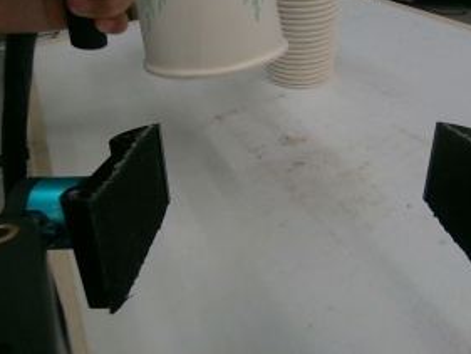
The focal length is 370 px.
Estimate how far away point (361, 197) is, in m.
0.243
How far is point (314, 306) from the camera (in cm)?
18.4
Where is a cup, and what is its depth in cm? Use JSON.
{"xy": [207, 9], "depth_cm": 14.2}
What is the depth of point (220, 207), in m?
0.242
